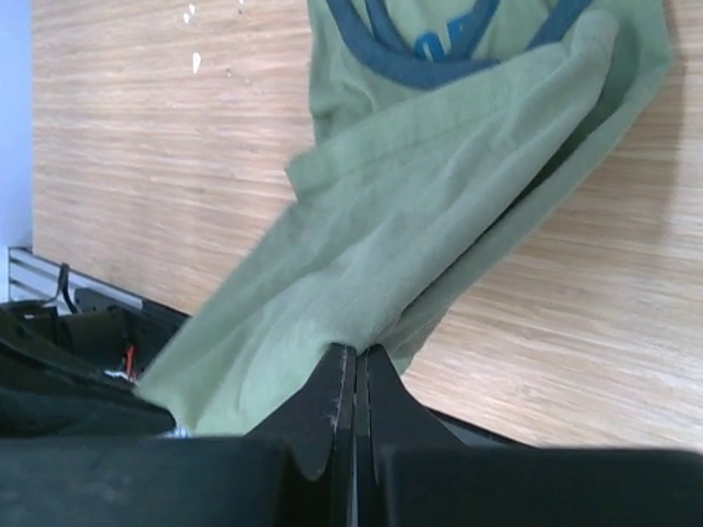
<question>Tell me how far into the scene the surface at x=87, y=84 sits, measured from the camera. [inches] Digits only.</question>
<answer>24.7</answer>
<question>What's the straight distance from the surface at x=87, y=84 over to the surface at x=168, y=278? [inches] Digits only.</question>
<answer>9.7</answer>
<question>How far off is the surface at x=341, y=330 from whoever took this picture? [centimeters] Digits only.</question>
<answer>14.8</answer>
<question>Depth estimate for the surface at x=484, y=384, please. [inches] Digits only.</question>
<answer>13.4</answer>
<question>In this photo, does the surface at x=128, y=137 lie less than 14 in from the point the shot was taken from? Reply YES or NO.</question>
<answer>NO</answer>
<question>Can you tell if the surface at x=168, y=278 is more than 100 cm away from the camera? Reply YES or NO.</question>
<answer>NO</answer>
